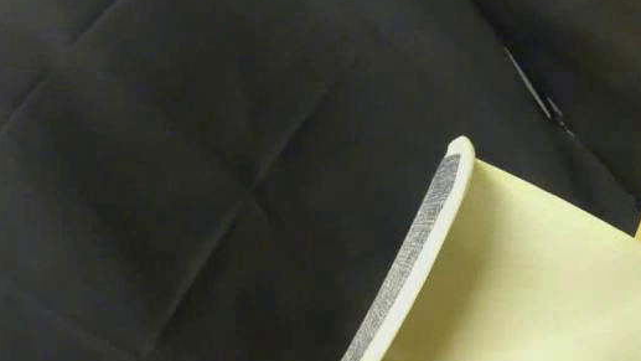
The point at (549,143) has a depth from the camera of 0.808 m.
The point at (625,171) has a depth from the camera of 0.786 m.
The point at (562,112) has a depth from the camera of 0.820 m.
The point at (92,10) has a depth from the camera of 0.593 m.
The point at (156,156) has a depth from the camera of 0.615 m.
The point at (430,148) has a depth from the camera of 0.727 m.
